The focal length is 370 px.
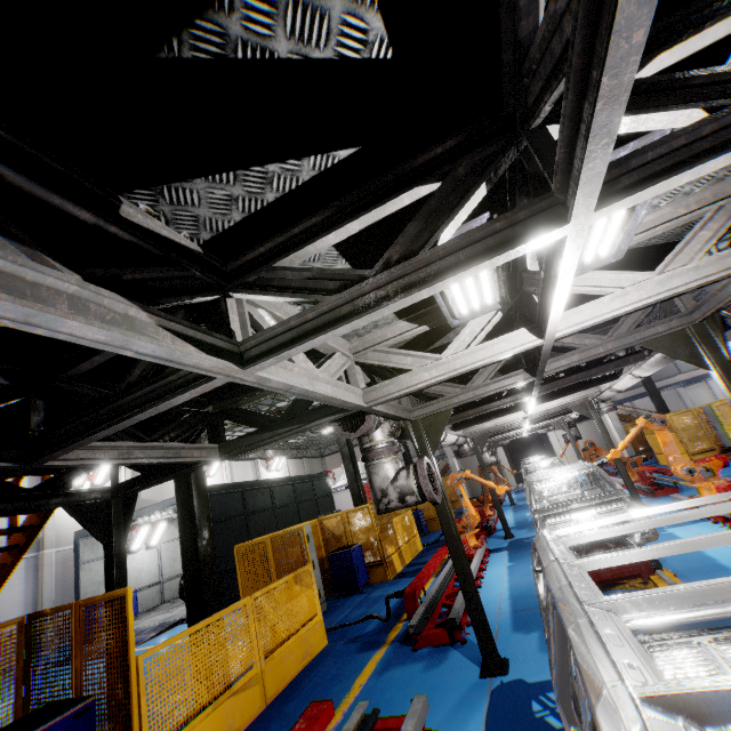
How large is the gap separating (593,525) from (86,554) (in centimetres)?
2111

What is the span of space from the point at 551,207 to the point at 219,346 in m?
1.92

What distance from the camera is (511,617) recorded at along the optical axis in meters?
6.16

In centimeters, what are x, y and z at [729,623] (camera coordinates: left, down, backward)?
(-251, 177, -252)

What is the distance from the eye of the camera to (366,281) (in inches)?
80.2

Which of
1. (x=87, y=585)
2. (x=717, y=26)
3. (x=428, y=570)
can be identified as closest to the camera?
(x=717, y=26)

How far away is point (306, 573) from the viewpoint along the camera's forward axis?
25.1 ft

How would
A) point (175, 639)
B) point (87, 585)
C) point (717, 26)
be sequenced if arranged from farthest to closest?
1. point (87, 585)
2. point (175, 639)
3. point (717, 26)

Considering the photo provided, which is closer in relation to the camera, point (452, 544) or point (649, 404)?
point (452, 544)

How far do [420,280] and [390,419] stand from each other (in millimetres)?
3465

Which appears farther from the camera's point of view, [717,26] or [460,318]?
[460,318]

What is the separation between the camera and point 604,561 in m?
2.04

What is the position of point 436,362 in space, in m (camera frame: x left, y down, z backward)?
(-0.75, -0.03, -3.84)

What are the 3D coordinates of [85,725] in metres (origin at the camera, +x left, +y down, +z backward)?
(3.17, 4.07, -4.13)

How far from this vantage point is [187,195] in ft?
6.37

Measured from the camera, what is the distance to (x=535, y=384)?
226 inches

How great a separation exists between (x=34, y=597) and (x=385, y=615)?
17.6 m

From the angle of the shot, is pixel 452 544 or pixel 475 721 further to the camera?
pixel 452 544

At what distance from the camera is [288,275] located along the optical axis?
229cm

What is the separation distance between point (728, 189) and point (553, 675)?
13.4ft

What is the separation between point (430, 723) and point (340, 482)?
26.1 m

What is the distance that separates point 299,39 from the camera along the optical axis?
56.6 inches

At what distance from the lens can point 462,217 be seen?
196 cm
